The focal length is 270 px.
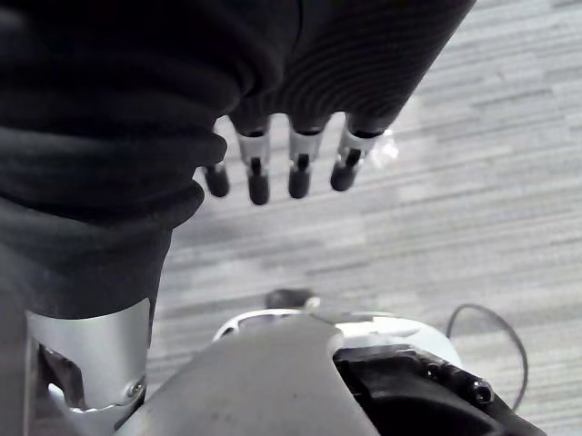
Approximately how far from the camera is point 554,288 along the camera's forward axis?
496 mm

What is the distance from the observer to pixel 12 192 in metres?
0.05

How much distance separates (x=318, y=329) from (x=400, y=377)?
0.04m

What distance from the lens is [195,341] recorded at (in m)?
0.60

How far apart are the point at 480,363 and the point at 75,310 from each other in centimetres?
63.0

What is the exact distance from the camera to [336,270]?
0.58 meters

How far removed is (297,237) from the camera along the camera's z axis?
24.04 inches

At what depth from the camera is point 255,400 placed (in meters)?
0.08

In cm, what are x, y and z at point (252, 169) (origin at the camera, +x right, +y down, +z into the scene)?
(-1.6, -3.2, 14.4)

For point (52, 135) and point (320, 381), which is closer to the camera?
point (52, 135)

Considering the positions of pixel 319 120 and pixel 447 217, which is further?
pixel 447 217

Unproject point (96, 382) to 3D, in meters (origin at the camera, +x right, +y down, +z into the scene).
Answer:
(-0.054, 0.045, 0.079)

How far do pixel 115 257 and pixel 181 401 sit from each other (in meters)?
0.05

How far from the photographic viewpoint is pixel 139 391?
0.304 feet

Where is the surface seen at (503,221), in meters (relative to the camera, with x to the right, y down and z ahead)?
(0.433, -0.017, 0.536)

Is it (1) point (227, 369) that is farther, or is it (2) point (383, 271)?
(2) point (383, 271)

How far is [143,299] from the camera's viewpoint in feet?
0.27

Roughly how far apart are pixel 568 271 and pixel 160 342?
32.80 inches

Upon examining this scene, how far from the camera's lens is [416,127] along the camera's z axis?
0.61m

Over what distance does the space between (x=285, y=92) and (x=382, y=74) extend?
2.4 centimetres

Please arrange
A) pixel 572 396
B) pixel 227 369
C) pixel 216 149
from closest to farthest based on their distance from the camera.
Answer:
pixel 216 149
pixel 227 369
pixel 572 396

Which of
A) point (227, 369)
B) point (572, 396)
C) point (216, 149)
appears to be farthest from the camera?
point (572, 396)

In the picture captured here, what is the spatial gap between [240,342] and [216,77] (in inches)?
4.23
